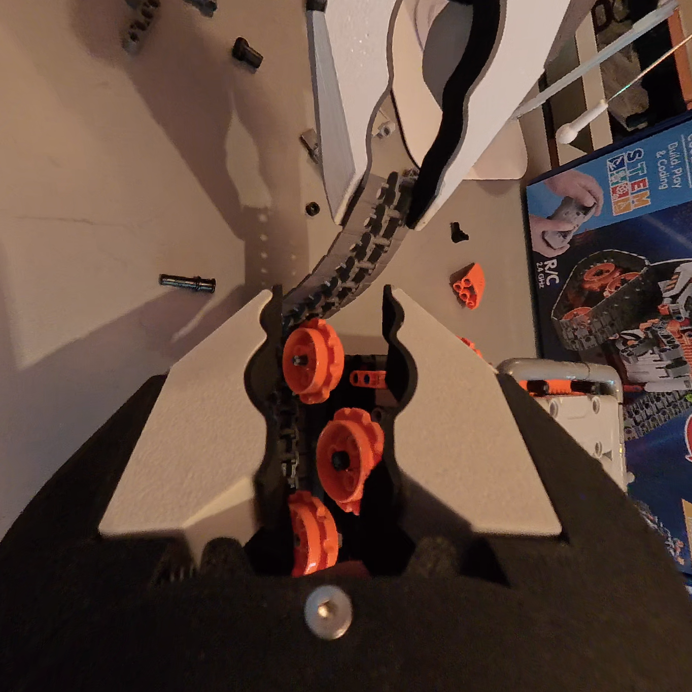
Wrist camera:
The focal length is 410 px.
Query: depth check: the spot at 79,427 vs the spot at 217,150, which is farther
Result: The spot at 217,150
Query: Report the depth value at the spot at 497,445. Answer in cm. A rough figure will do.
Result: Around 8cm
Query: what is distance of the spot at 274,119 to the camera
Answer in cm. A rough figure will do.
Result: Around 23cm
